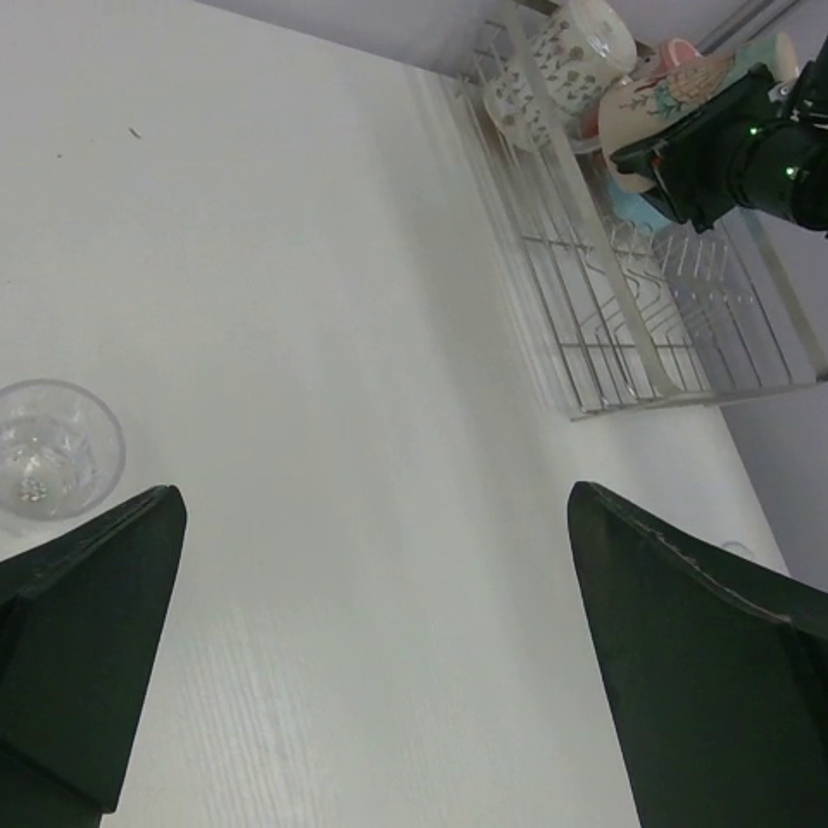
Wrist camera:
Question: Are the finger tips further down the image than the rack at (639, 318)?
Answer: Yes.

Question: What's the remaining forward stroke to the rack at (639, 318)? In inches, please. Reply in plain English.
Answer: Looking down the gripper's axis, the fingertips are behind the rack at (639, 318) by 12.3 in.

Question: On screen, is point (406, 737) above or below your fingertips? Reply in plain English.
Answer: In the image, point (406, 737) is below the fingertips.

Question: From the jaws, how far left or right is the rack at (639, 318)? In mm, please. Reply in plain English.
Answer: Taken left-right from the claw, the rack at (639, 318) is located 204 mm right.

